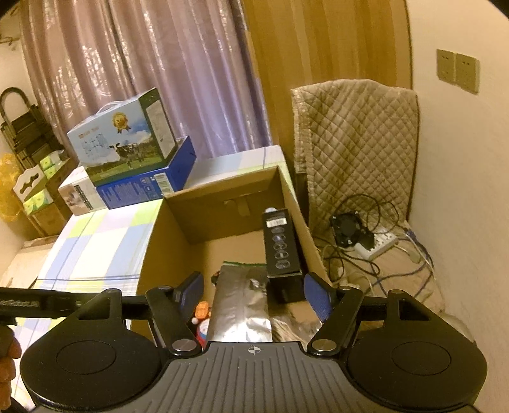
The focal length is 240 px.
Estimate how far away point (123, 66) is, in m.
1.162
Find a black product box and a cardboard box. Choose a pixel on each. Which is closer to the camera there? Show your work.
Black product box: at (282, 247), depth ≈ 32.6 cm
Cardboard box: at (128, 139), depth ≈ 52.9 cm
Depths: 32.6 < 52.9
Answer: black product box
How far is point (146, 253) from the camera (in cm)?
30.3
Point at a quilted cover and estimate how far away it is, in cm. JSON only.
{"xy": [358, 129], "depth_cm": 63.5}
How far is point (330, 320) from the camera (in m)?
0.069
